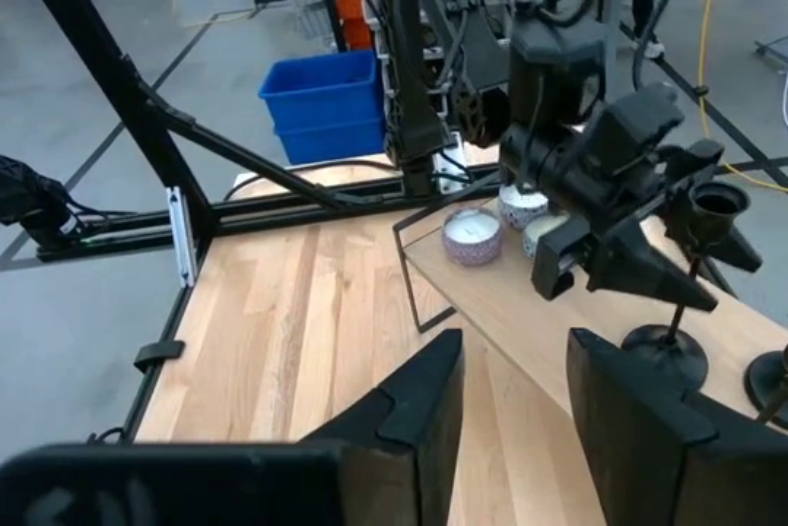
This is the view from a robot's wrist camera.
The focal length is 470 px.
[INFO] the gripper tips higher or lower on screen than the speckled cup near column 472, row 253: lower
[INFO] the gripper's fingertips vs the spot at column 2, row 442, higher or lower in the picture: higher
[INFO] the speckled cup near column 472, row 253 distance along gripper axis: 34.8 centimeters
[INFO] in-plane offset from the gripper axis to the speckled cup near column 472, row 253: left by 0.6 centimeters; down by 9.8 centimeters
